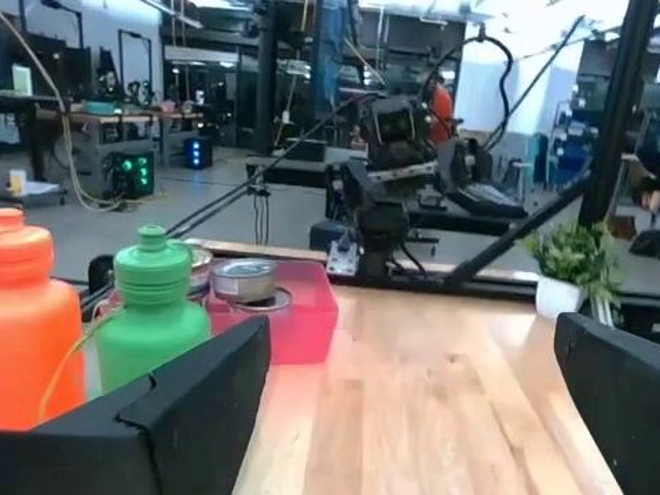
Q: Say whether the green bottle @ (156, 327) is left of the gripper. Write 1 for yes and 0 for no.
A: 1
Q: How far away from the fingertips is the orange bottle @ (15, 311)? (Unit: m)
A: I'd put it at 0.306 m.
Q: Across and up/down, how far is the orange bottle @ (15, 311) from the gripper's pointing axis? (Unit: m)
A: Move the gripper 0.246 m left and 0.081 m down.
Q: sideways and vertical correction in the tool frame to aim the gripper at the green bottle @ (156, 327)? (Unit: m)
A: To line the gripper up with the green bottle @ (156, 327) in its own frame, it should move 0.149 m left and 0.087 m down.
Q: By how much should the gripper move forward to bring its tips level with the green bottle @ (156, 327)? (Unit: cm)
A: Roughly 15.4 cm.
